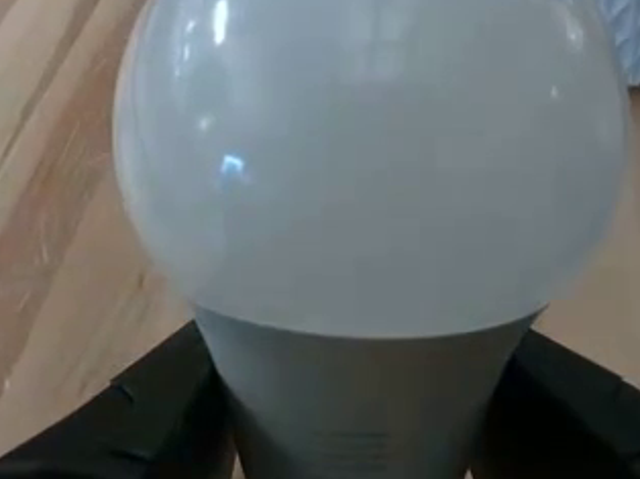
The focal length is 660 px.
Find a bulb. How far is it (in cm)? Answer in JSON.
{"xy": [374, 104], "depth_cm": 5.4}
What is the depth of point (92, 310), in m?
0.238
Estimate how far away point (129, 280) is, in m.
0.246
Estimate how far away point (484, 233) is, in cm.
5.6
